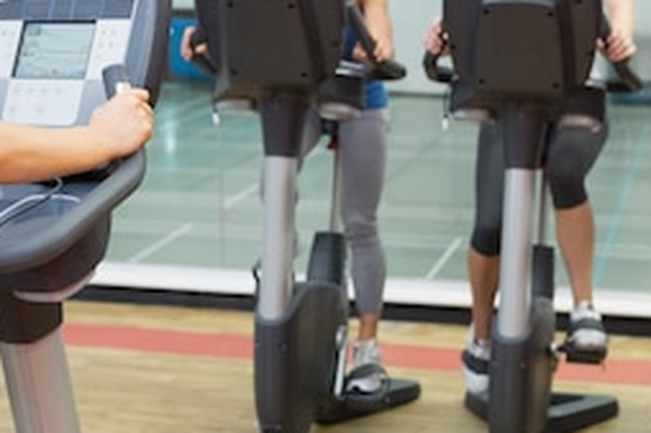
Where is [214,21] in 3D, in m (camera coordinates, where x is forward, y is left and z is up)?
(3.79, 0.27, 0.48)

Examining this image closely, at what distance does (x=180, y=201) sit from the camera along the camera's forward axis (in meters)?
6.79

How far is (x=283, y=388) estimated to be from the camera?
13.2ft

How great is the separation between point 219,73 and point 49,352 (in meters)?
1.63

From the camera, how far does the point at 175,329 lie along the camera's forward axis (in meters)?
5.66

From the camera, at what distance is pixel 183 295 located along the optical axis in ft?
19.6

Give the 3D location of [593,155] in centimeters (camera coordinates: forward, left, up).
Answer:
(433, -77, 18)

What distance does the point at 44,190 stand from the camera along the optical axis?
232 cm

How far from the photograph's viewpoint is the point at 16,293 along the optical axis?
7.18 ft

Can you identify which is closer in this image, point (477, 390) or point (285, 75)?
point (285, 75)

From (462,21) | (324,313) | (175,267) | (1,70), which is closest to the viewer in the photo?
(1,70)

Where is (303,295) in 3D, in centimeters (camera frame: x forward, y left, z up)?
(416, 6, -22)

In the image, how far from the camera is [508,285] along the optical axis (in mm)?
3773

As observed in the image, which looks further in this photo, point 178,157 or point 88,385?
point 178,157

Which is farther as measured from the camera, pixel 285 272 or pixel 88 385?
pixel 88 385

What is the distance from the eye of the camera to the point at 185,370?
5.15 m

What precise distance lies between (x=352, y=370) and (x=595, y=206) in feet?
6.98

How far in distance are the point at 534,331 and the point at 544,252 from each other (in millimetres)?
450

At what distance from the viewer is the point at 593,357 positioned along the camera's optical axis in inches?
166

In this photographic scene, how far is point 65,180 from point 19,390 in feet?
1.08

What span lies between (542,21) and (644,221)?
120 inches

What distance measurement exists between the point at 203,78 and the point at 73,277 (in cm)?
452

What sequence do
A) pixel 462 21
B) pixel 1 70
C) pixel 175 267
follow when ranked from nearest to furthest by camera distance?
pixel 1 70, pixel 462 21, pixel 175 267
